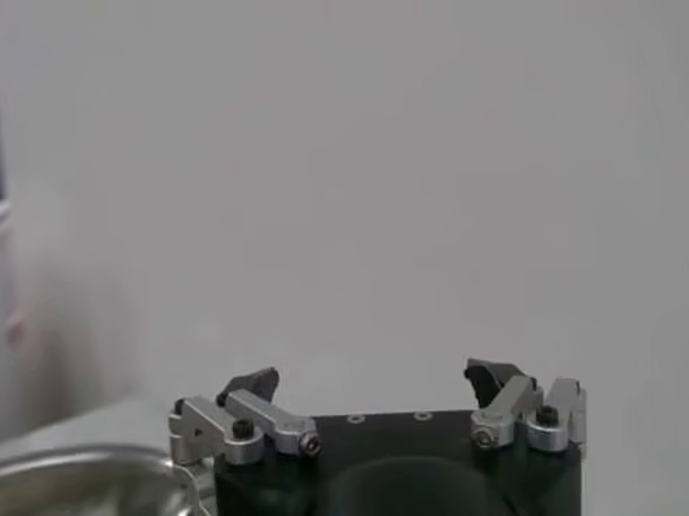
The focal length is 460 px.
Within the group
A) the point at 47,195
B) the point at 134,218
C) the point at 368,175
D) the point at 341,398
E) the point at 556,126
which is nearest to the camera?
the point at 556,126

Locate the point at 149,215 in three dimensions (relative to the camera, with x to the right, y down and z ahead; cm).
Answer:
(-30.1, -6.5, 71.5)

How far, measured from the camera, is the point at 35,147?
0.907m

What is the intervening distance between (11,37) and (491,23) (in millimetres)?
971

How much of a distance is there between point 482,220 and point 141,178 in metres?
0.550

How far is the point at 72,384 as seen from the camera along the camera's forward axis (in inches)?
38.19

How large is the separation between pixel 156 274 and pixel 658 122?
0.668m

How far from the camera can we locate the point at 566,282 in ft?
1.117

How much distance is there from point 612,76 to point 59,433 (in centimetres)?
85.1

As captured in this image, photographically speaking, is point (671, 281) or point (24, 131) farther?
point (24, 131)

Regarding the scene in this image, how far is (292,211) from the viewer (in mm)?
517

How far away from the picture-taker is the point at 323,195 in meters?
0.485

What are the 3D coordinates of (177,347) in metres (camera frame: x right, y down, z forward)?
(-0.260, 0.139, 0.717)

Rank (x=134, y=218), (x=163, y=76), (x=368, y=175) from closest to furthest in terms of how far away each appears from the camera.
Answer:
(x=368, y=175)
(x=163, y=76)
(x=134, y=218)

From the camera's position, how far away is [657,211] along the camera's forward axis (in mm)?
298

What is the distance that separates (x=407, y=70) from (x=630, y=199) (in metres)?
0.210

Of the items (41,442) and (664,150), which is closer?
(664,150)

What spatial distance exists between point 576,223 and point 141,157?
0.619 meters

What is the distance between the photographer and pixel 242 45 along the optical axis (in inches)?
21.27

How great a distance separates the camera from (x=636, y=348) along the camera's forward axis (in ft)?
1.038

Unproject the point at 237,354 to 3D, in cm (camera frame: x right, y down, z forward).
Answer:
(-14.4, 13.0, 62.2)

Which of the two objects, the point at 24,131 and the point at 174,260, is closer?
the point at 174,260

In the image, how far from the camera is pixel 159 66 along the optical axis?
2.123ft
